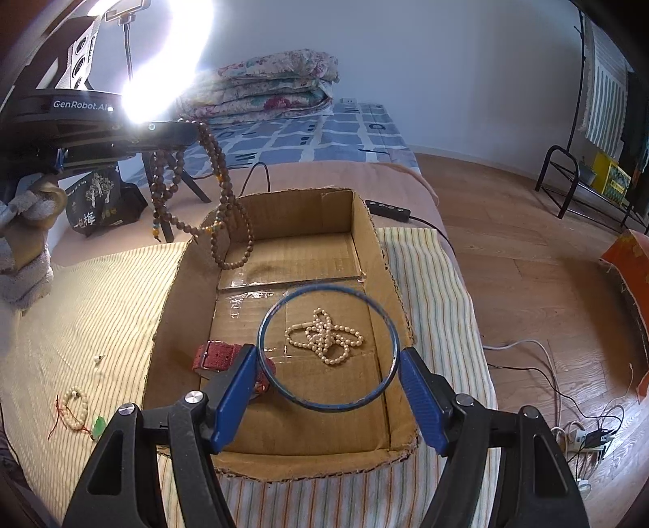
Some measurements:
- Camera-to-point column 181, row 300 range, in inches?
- 7.5 inches
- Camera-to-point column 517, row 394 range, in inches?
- 16.9 inches
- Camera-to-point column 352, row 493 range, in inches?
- 5.2 inches
